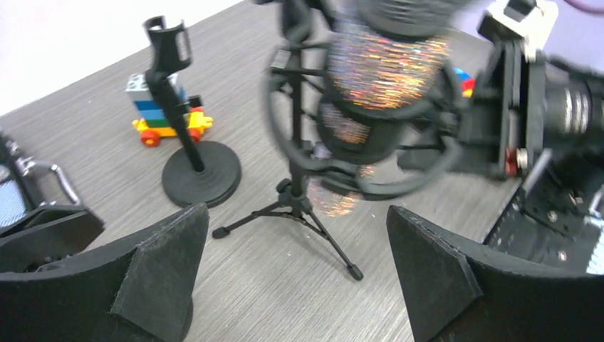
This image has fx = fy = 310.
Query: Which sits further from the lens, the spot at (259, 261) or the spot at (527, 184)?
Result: the spot at (527, 184)
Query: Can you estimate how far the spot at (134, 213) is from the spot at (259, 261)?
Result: around 0.188 m
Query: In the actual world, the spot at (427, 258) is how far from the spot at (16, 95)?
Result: around 0.710 m
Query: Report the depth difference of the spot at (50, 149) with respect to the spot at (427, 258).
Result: around 0.376 m
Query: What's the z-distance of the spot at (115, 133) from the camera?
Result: around 0.496 m
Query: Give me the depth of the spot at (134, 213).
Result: around 0.419 m
